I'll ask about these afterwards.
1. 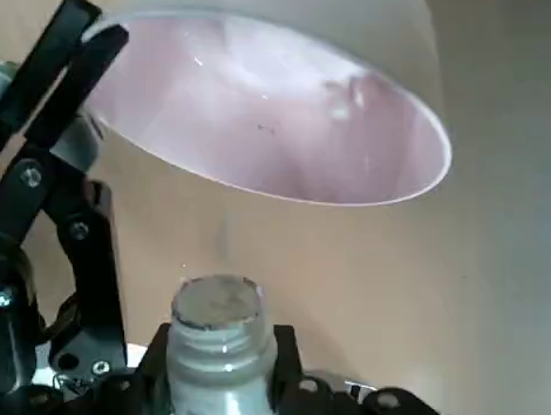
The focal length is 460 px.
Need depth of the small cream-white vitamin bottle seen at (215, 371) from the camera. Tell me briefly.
Around 0.120 meters.
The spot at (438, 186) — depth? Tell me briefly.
Roughly 0.342 meters.
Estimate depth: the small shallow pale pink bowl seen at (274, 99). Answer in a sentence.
That's 0.204 meters.
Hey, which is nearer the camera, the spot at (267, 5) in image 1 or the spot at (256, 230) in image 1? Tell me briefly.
Should be the spot at (267, 5) in image 1.
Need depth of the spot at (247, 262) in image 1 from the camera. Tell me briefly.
0.474 meters, roughly.
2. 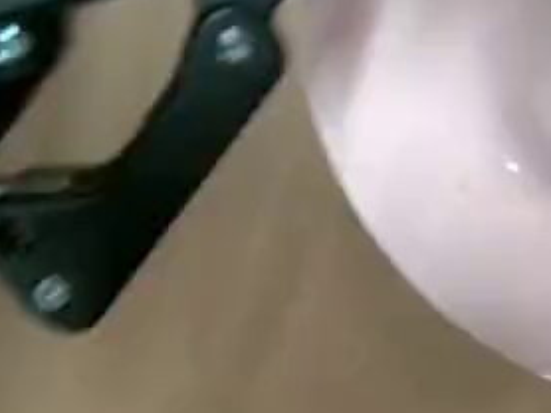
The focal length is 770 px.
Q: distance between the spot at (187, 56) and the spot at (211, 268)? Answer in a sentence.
I get 0.292 meters.
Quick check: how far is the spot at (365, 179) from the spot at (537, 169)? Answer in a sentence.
I'd say 0.053 meters.
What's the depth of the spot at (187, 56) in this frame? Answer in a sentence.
It's roughly 0.137 meters from the lens.
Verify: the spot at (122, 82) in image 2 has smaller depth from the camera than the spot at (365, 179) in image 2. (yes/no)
No
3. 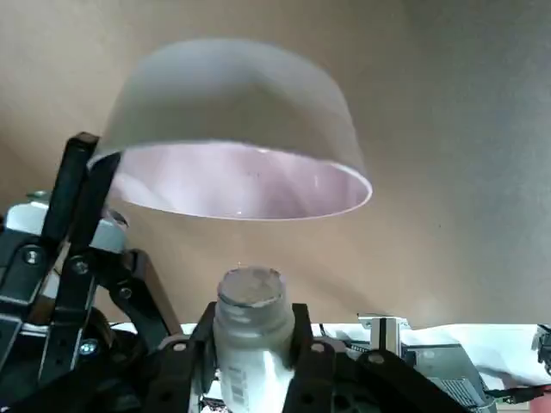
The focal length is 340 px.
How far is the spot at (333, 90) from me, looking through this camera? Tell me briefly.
Close to 0.127 meters.
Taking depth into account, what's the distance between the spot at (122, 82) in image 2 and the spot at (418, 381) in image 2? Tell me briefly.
0.238 meters
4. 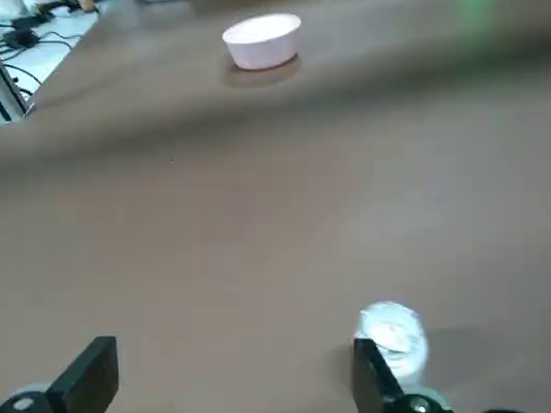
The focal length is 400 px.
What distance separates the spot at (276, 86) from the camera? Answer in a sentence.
It's about 0.552 meters away.
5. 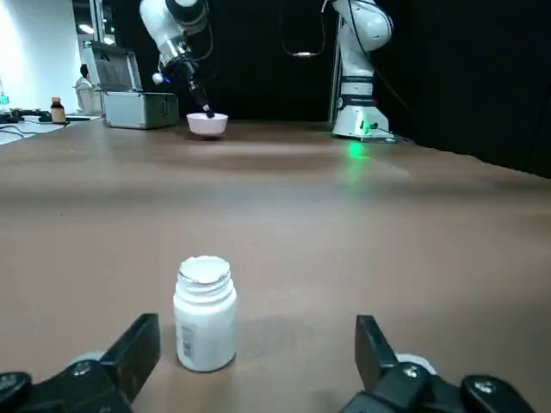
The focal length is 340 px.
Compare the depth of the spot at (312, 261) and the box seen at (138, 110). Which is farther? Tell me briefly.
Looks like the box seen at (138, 110).
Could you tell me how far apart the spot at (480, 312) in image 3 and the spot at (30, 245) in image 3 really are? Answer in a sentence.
I get 0.536 meters.
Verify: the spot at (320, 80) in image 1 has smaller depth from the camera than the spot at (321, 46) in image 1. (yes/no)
No
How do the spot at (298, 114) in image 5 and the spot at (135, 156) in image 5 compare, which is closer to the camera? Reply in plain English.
The spot at (135, 156) in image 5, by the look of it.
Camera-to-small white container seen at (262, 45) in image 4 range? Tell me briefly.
Close to 0.570 meters.
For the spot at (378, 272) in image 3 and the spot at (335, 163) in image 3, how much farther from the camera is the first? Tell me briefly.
Around 0.350 meters, I think.
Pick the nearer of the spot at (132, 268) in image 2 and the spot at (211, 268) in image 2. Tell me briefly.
The spot at (132, 268) in image 2, it seems.
